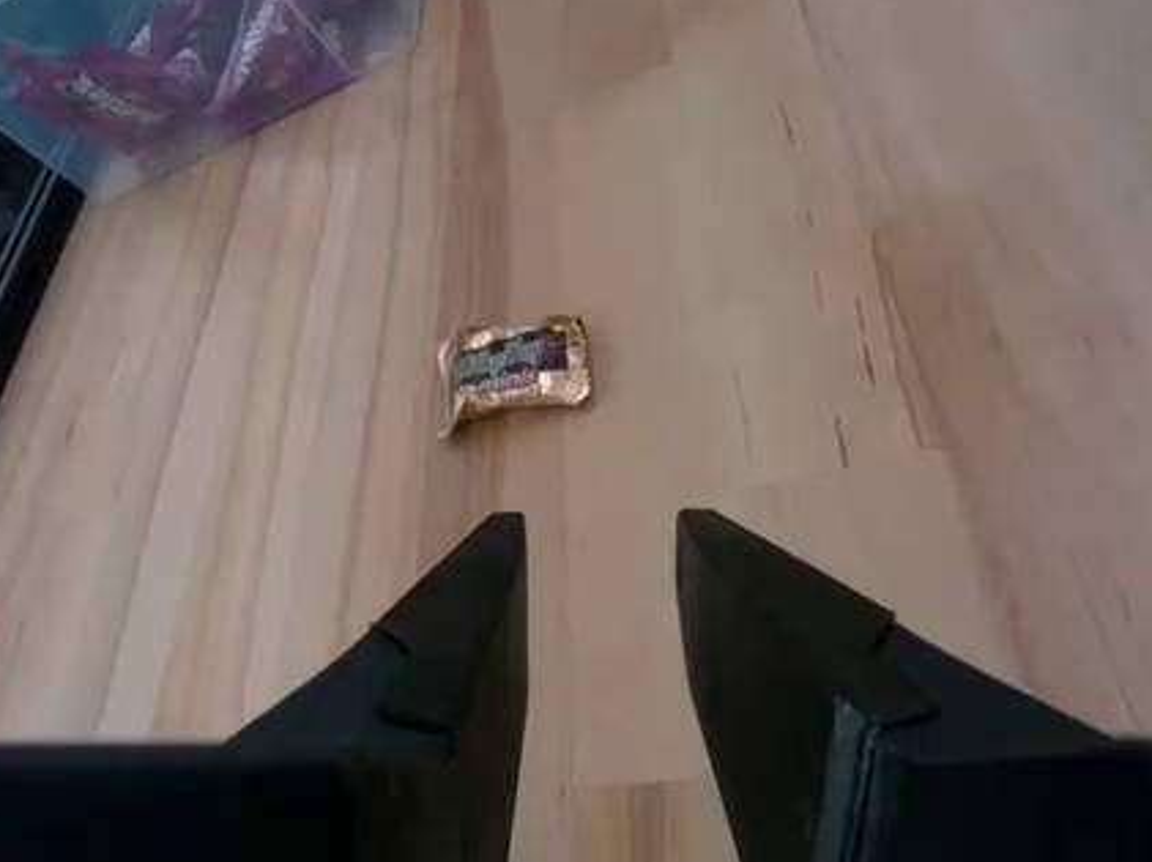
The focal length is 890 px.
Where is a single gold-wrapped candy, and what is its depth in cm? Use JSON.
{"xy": [518, 365], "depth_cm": 26.0}
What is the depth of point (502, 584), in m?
0.084
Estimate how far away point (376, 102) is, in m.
0.404
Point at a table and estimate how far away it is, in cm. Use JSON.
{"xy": [1052, 285], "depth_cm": 20.7}
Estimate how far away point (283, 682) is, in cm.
25.1
